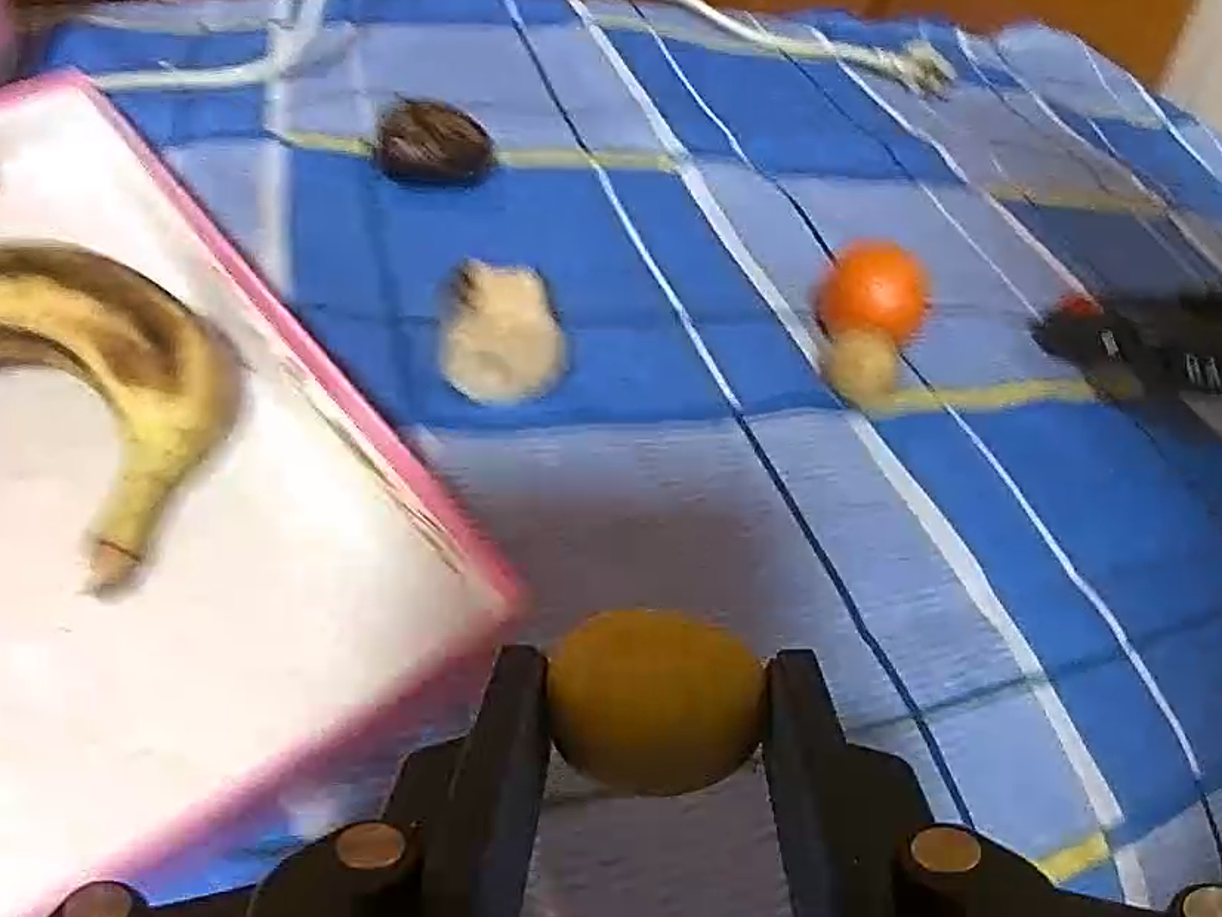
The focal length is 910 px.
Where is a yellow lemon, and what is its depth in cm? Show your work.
Position in the image: (656, 721)
Opposite edges: (656, 611), (656, 796)
Size in the image = 796 - 611 = 185 px
Physical size ≈ 2.3 cm
Distance = focal length · physical size / size in the image = 910 · 2.3 / 185 = 11.3 cm
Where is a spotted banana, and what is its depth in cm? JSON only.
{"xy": [68, 329], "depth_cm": 18.9}
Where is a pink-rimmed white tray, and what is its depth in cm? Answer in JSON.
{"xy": [423, 484], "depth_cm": 17.8}
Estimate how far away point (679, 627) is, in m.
0.112
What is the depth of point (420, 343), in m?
0.257
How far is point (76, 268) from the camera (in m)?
0.195
